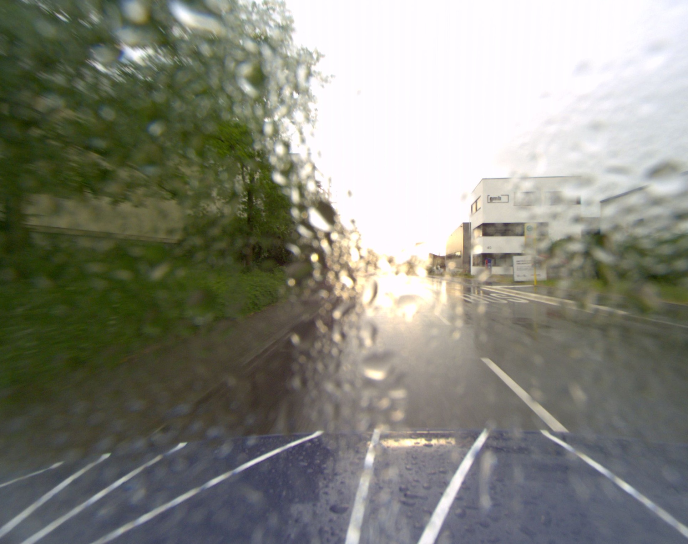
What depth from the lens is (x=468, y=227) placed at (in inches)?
1999

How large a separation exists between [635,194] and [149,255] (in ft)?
86.9

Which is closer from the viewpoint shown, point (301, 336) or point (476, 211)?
point (301, 336)

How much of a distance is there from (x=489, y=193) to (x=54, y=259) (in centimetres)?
3962

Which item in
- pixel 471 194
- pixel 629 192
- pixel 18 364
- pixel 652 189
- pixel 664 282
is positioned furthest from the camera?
pixel 471 194

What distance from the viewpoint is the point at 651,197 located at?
17374 millimetres

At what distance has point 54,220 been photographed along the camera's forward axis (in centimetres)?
1025

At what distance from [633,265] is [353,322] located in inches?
563

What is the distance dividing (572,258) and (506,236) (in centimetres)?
1979

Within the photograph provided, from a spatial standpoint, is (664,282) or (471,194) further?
(471,194)

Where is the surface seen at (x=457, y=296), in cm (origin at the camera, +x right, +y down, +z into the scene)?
(574, 124, 1566)

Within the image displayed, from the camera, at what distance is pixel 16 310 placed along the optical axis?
4.77m

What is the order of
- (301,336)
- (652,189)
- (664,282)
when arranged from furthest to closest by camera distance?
(652,189) → (664,282) → (301,336)

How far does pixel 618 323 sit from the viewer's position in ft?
25.8

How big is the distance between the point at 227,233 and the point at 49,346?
9.63m

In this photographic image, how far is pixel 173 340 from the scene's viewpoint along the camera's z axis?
6.80 meters

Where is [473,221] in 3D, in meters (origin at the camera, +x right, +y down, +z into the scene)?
(19.10, -7.36, 45.24)

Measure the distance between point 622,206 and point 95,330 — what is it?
27566mm

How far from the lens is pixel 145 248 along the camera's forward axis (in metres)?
11.2

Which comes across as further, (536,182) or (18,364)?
(536,182)

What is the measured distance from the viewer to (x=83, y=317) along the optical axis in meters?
5.44

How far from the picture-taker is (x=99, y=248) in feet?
38.4

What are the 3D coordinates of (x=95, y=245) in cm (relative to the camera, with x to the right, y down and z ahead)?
(-800, -86, 1158)
